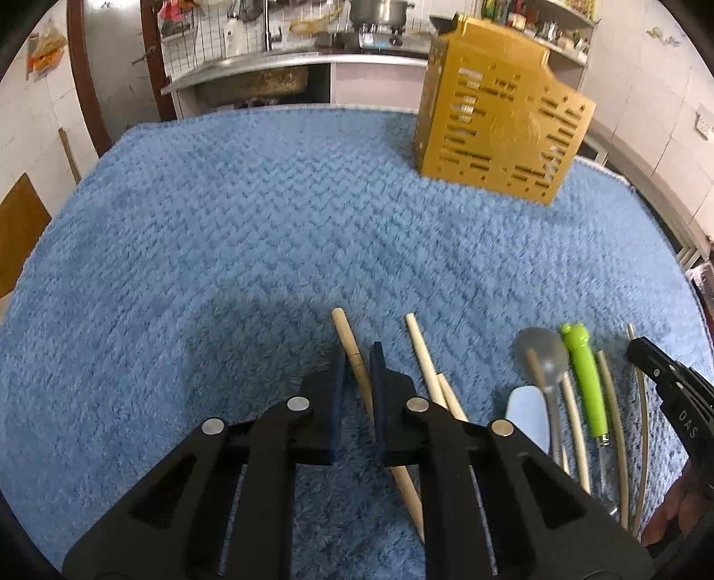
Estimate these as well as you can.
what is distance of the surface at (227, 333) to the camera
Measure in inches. 5.4 inches
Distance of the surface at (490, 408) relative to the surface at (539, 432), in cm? 3.3 centimetres
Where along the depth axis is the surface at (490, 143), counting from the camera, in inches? 7.7 inches
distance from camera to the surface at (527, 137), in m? 0.183 metres
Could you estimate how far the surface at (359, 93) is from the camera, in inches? 35.0 inches
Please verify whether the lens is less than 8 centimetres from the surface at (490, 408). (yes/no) no
